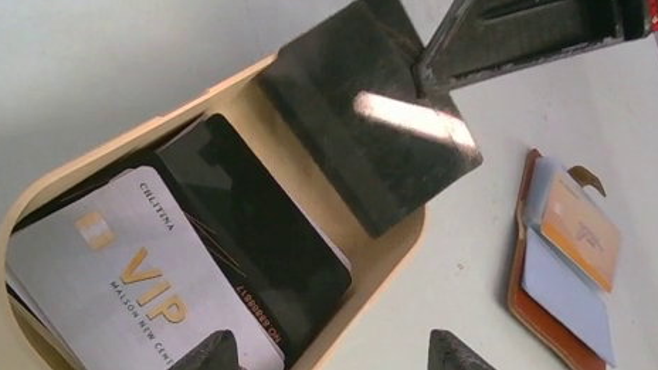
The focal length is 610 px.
How far would the fingers have to move in a straight line to touch the card holder at pixel 579,357?

11.2in

How far the fingers are from the white VIP card at pixel 115,272?

3.3in

Is the gripper currently to the right of the thin orange card at pixel 579,230, so that it must move left? (Y/N)

N

what's the forward distance to the thin orange card at pixel 579,230 from the fingertips along the gripper's axis

8.4in

